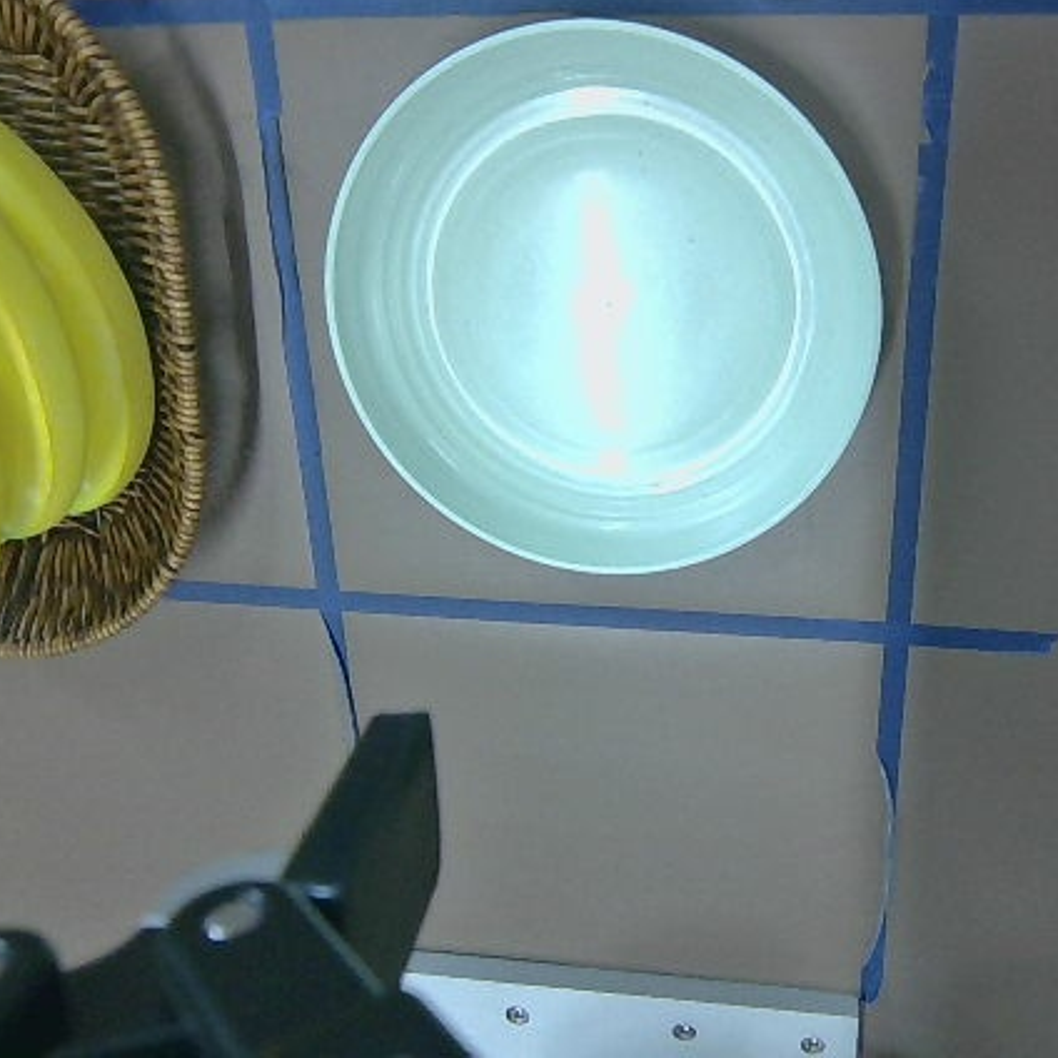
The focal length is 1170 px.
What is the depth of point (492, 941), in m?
0.552
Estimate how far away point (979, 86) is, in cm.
38.8
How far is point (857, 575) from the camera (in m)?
0.458
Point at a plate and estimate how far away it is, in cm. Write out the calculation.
Location: (605, 270)
Opposite edges: (328, 296), (879, 296)
Span in the image = 879 - 328 = 551 px
Physical span ~ 19.6 cm
Depth = focal length * physical span / span in the image = 1170 * 19.6 / 551 = 41.6 cm
